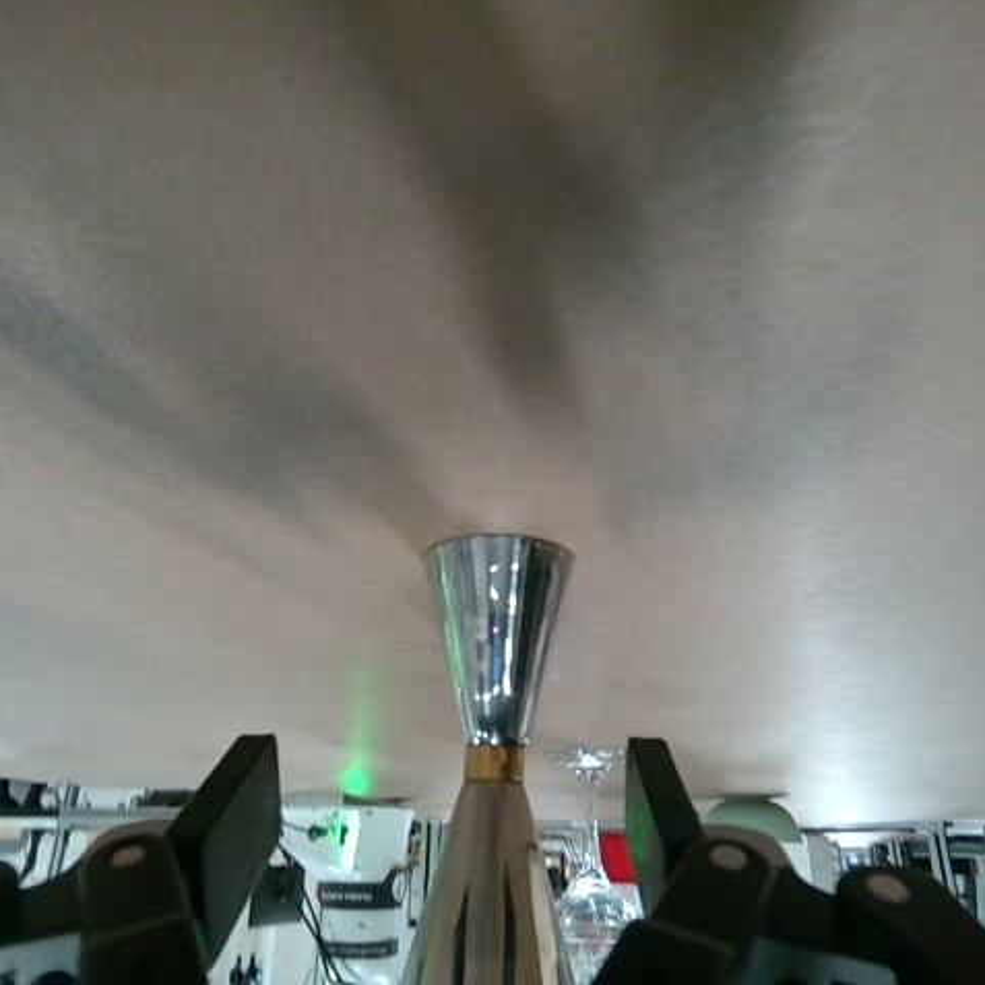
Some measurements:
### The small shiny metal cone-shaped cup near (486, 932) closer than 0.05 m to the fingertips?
Yes.

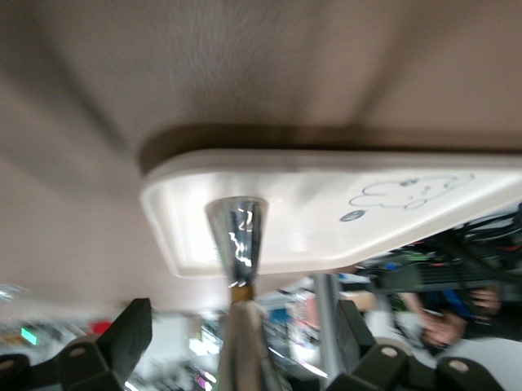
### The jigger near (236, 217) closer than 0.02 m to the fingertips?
No.

